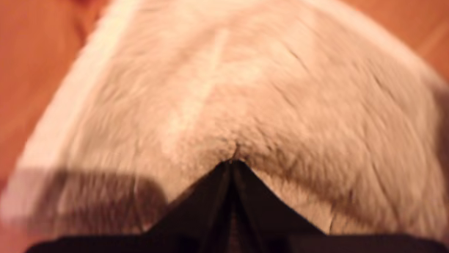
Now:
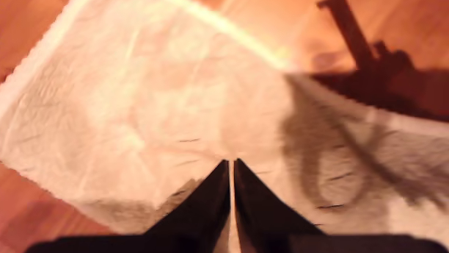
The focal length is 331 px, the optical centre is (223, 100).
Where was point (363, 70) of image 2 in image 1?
out of view
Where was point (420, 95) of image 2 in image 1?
out of view
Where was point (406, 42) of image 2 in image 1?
out of view
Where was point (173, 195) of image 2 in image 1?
hidden
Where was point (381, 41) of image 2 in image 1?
out of view
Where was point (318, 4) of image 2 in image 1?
out of view
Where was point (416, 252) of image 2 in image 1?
on the gripper
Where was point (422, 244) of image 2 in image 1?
on the gripper
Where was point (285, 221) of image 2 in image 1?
on the gripper
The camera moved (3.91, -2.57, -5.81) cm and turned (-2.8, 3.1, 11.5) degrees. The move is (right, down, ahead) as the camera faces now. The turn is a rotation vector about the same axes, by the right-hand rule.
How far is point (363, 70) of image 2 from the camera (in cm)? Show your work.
In image 1: out of view, so can't triangulate
Depth by eye ≈ 21.4 cm
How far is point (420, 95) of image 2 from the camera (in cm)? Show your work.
In image 1: out of view, so can't triangulate
Depth by eye ≈ 21.6 cm
